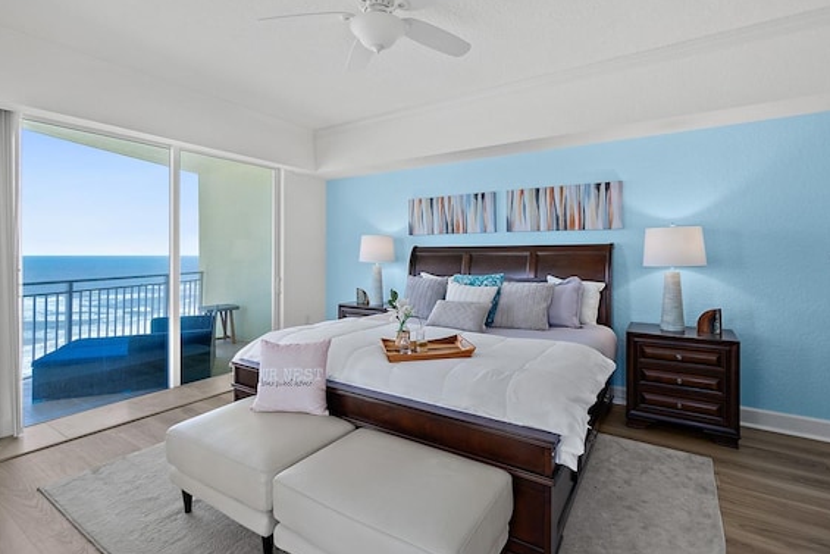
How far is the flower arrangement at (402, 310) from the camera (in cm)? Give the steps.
Edge pixels: (391, 289), (408, 328)
True size ≈ 26.6 cm
Size in the image = sqrt((408 - 391)^2 + (328 - 289)^2) = 43 px
Focal length ≈ 420 px
Depth = focal length * true size / size in the image = 420 * 26.6 / 43 = 259.8 cm
